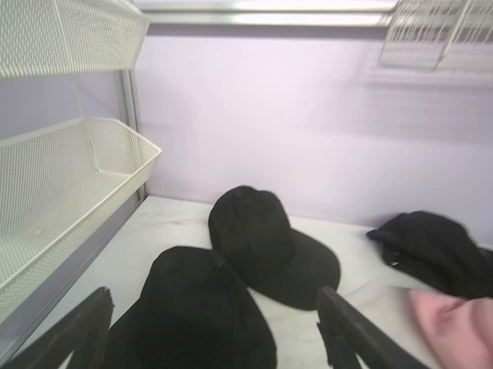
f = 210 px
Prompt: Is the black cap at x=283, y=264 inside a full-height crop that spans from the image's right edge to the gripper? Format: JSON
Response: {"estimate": "yes"}

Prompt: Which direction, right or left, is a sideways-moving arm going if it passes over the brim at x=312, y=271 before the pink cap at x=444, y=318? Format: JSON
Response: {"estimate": "right"}

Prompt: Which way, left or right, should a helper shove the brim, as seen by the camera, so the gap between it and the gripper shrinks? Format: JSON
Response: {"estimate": "left"}

